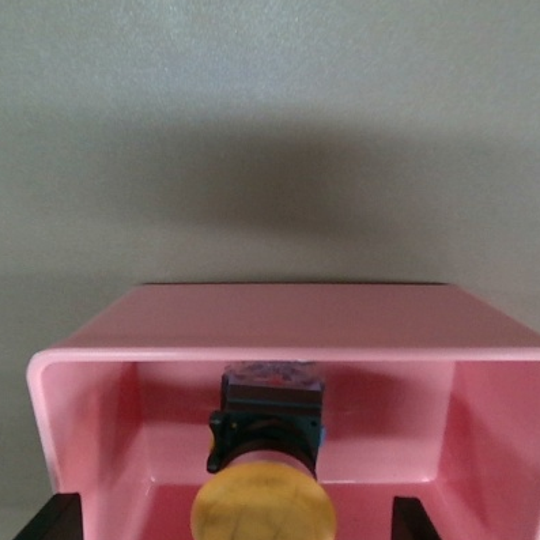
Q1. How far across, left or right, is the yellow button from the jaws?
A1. right: 7 mm

